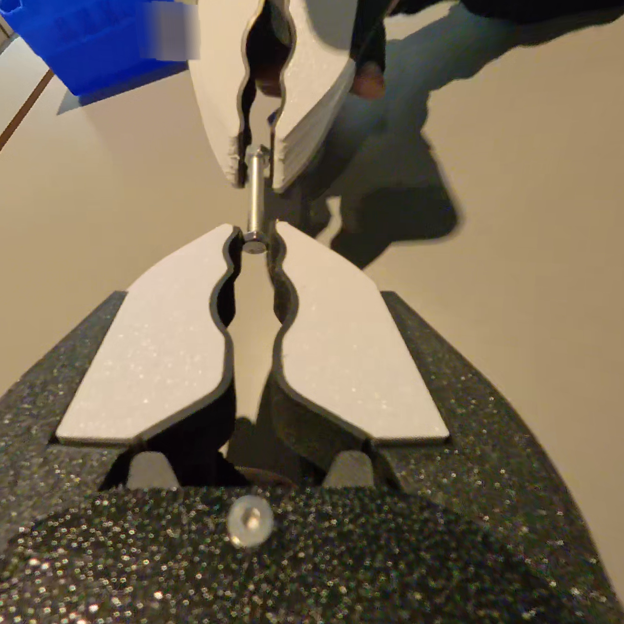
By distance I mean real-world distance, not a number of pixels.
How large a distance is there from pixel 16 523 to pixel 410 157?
0.778 feet

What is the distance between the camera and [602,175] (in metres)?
0.200

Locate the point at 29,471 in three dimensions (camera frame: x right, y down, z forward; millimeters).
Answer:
(-43, 24, 56)

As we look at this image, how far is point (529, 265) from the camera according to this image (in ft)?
0.607

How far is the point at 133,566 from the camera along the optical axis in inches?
1.87

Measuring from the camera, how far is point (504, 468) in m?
0.070

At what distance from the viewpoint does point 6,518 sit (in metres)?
0.052

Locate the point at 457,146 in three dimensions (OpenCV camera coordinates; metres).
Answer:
(0.081, -0.099, 0.226)

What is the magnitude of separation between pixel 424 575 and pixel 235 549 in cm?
2.3

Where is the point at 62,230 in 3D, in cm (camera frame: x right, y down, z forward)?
(-18.9, -6.2, 25.7)

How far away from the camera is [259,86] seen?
0.286 m

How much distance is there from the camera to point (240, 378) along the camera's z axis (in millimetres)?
182

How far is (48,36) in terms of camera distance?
0.300 meters

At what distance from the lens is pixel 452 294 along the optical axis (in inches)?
7.28
